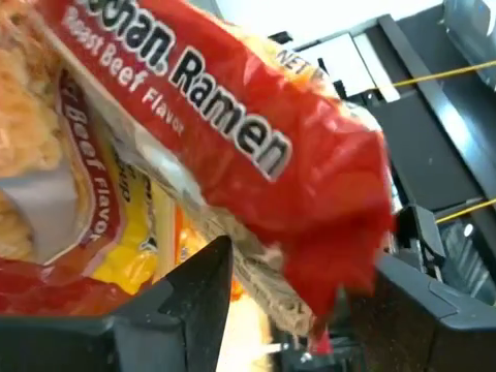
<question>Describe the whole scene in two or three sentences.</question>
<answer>A red packet of Roast Beef Flavor ramen is held up close to the camera between dark gripper fingers. More red and yellow noodle packets lie on the left. The blurry background on the right shows dark equipment, pale surfaces and thin yellow lines.</answer>
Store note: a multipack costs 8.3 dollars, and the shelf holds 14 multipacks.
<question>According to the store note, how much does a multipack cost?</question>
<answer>8.3 dollars</answer>
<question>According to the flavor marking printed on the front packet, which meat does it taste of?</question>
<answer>Beef</answer>
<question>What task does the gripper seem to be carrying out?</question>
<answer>Picking up a food packet</answer>
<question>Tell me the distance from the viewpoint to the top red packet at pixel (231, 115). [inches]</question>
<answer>I'd say 3.1 inches.</answer>
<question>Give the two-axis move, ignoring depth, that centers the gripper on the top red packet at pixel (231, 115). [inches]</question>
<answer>0.6 inches to the left and 1.8 inches up in the tool frame.</answer>
